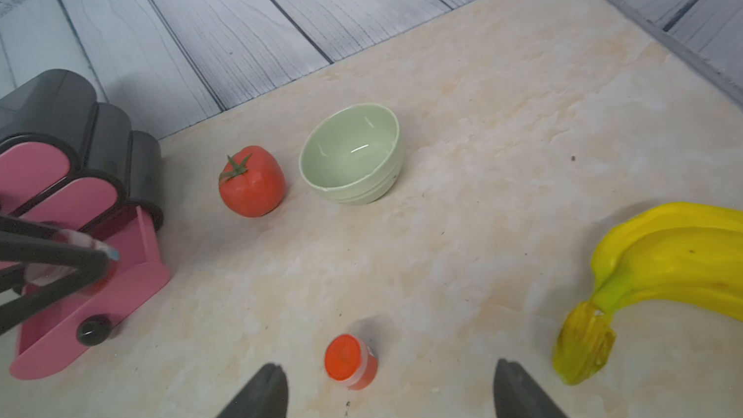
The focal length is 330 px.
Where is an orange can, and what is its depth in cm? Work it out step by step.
Location: (350, 359)
Edges: (327, 348), (374, 377)
Size in pixels = √((374 − 327)² + (377 − 348)²) = 55 px
True size ≈ 4.3 cm
Depth = focal length × true size ÷ size in pixels = 330 × 4.3 ÷ 55 = 25.8 cm
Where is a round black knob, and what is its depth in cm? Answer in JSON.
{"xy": [94, 330], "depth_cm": 35.9}
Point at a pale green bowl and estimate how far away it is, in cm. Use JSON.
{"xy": [354, 153], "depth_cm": 39.1}
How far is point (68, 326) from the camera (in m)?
0.356
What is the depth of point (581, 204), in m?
0.284
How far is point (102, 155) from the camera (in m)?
0.425
